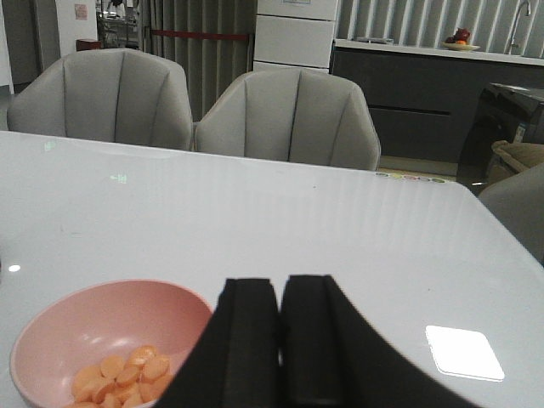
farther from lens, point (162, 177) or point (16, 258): Point (162, 177)
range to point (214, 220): 60.4 centimetres
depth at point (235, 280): 11.0 centimetres
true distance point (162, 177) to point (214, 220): 19.5 centimetres
